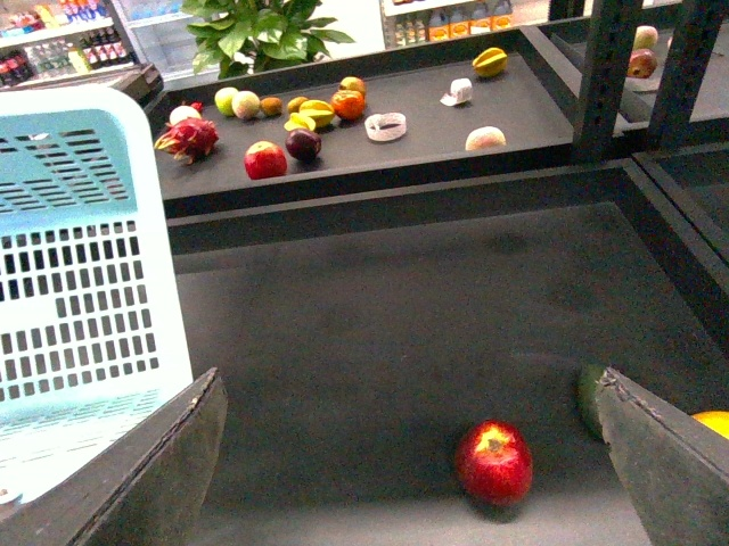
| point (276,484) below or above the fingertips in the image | below |
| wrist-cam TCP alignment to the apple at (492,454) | right by 11.3 centimetres and down by 29.2 centimetres |
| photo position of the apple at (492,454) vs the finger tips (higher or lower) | lower |
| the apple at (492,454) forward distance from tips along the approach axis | 21.4 centimetres |
